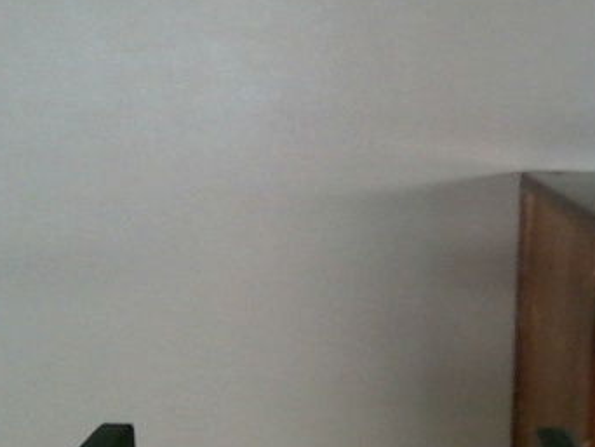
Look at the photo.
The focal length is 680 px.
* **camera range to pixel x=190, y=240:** 56 cm
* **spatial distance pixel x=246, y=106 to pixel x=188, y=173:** 7 cm
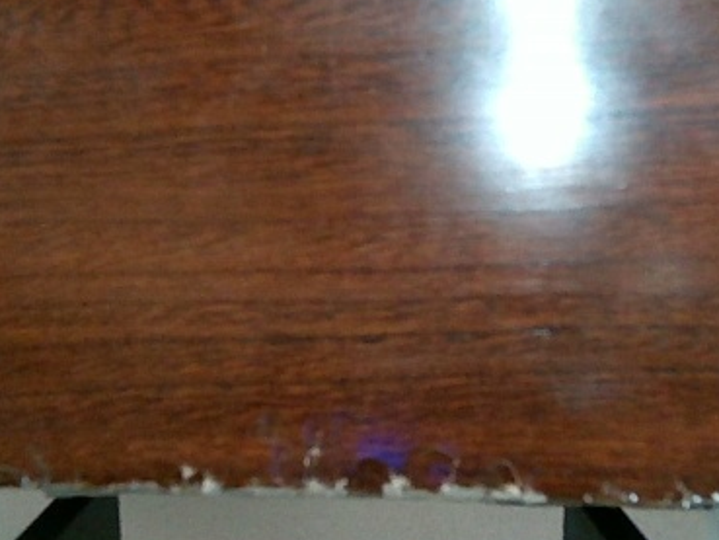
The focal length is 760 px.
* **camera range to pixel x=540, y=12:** 11 cm
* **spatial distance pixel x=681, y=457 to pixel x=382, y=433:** 4 cm
